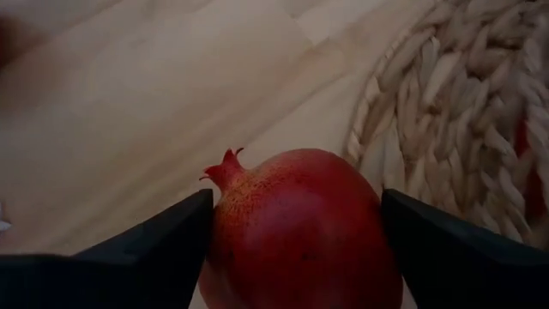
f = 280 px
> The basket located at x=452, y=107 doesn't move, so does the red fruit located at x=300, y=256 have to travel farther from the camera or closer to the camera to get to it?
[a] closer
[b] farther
[b]
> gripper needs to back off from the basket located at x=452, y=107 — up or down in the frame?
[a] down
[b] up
[a]
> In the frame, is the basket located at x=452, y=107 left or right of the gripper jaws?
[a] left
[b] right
[b]
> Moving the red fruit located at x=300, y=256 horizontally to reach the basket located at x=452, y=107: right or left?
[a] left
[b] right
[b]
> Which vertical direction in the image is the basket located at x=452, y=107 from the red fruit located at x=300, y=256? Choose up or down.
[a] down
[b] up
[b]
